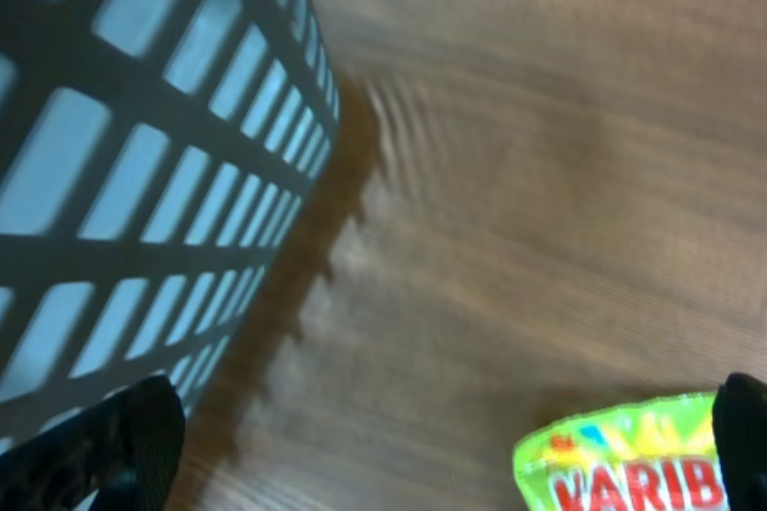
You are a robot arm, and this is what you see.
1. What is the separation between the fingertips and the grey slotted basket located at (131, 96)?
Distance is 9.7 cm.
